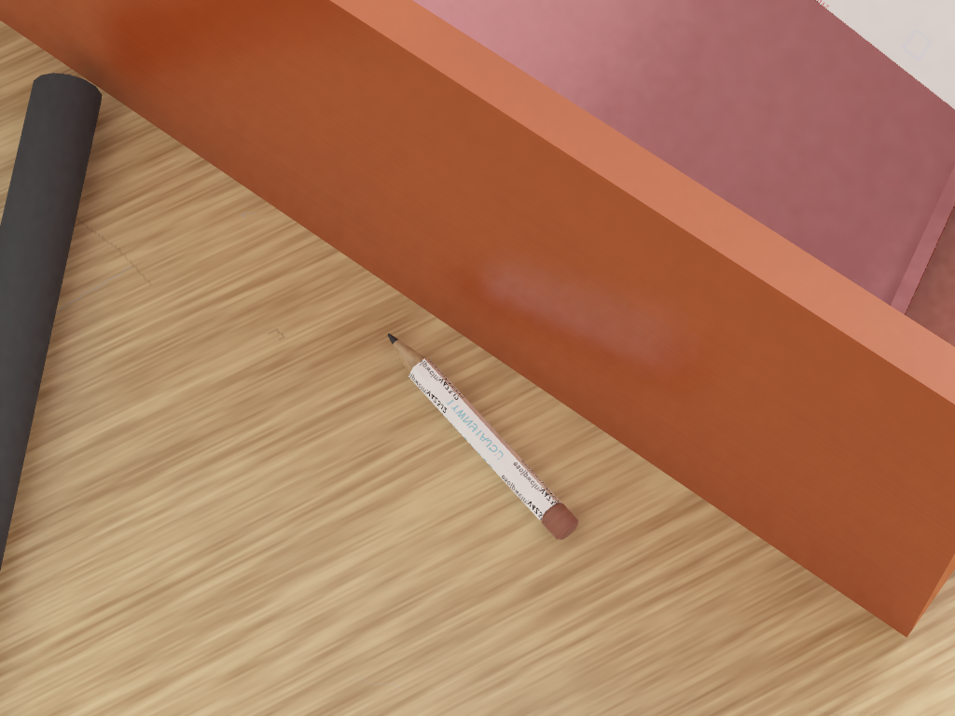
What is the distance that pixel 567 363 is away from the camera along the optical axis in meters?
0.740

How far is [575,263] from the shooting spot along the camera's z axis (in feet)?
2.206

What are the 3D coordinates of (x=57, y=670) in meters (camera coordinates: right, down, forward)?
(-0.136, 0.101, 0.736)

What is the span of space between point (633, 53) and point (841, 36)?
2.99 inches

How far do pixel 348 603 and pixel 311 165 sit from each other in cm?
14.5

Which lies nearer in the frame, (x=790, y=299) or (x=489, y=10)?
(x=790, y=299)

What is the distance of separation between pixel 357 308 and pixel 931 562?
0.730 ft

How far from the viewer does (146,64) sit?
0.773 metres

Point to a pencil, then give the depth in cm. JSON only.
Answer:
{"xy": [487, 442], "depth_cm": 75.7}

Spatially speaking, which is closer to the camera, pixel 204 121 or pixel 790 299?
pixel 790 299

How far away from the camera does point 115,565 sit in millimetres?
750

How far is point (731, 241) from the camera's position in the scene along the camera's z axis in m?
0.607

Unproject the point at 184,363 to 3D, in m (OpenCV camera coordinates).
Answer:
(-0.101, 0.002, 0.779)

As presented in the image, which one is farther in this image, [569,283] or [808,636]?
[808,636]

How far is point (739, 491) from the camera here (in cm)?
73.2

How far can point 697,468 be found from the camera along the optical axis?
2.426 feet

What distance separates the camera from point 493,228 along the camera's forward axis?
0.692 m

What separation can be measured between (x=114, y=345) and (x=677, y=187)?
0.819 ft
